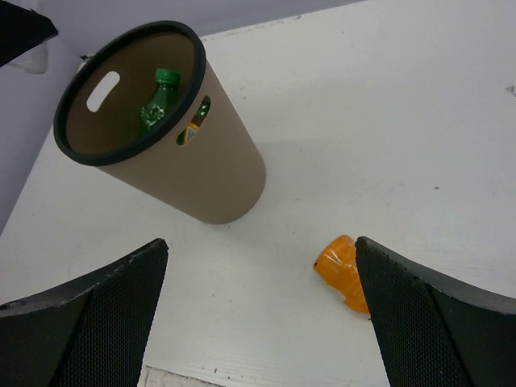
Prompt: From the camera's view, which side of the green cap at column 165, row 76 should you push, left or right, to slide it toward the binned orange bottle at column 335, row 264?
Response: Left.

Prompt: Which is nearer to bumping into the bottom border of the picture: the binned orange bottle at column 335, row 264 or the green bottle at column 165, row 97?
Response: The binned orange bottle.

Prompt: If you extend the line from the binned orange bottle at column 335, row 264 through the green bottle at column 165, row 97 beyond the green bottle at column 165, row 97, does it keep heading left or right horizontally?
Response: Left.

